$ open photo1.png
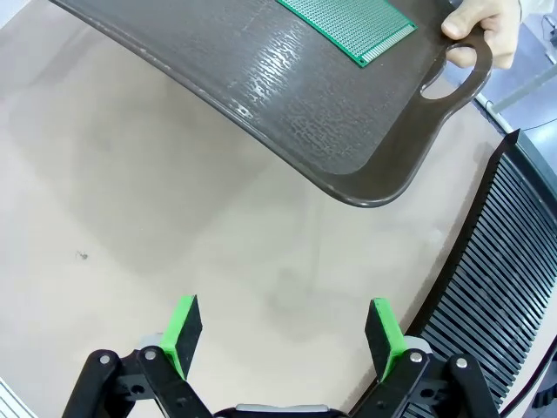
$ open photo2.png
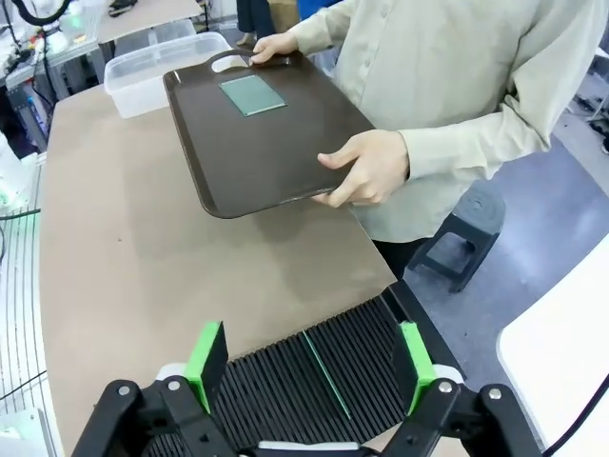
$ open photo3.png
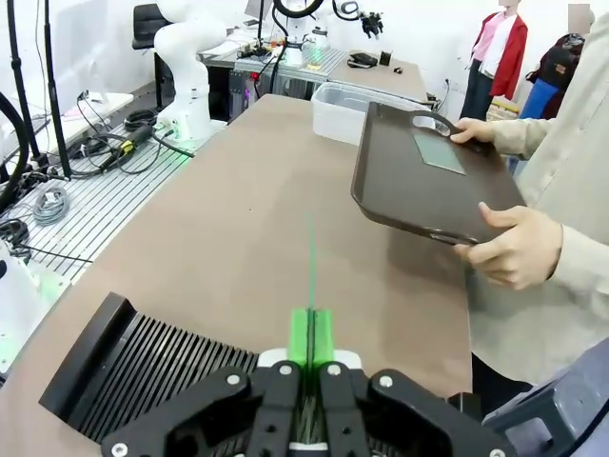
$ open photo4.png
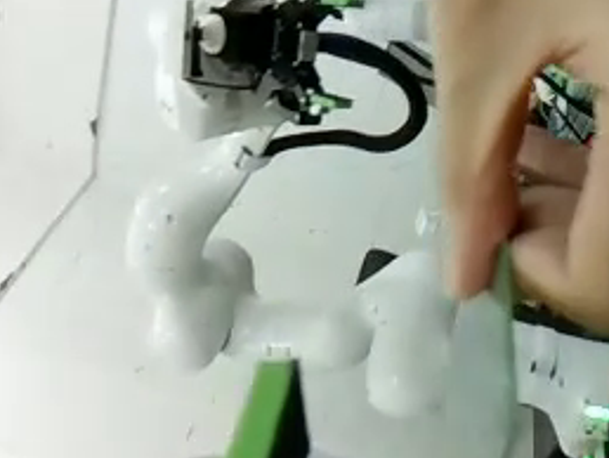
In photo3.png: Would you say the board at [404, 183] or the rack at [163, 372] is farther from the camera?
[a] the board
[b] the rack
[a] the board
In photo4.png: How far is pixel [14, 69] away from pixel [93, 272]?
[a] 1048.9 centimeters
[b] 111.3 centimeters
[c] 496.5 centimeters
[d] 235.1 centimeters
[b] 111.3 centimeters
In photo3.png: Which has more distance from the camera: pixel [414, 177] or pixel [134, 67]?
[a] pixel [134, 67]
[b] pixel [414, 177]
[a] pixel [134, 67]
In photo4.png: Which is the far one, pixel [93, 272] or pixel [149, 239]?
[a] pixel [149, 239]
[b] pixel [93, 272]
[b] pixel [93, 272]
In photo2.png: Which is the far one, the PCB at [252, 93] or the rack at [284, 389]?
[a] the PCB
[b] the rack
[a] the PCB
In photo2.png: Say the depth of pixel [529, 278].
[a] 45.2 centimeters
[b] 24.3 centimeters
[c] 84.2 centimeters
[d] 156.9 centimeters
[d] 156.9 centimeters
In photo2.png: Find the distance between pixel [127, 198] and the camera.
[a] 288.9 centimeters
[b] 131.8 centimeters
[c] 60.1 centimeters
[c] 60.1 centimeters
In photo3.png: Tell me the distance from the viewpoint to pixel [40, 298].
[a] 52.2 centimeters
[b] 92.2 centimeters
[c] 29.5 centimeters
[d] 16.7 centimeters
[a] 52.2 centimeters
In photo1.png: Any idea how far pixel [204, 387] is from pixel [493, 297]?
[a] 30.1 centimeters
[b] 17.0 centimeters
[a] 30.1 centimeters
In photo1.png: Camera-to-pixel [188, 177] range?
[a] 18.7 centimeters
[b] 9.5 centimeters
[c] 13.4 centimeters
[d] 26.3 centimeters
[d] 26.3 centimeters
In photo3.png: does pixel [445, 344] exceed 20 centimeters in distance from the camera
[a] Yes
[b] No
[a] Yes
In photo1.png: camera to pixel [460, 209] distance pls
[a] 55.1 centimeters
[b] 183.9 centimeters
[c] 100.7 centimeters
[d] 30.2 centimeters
[d] 30.2 centimeters
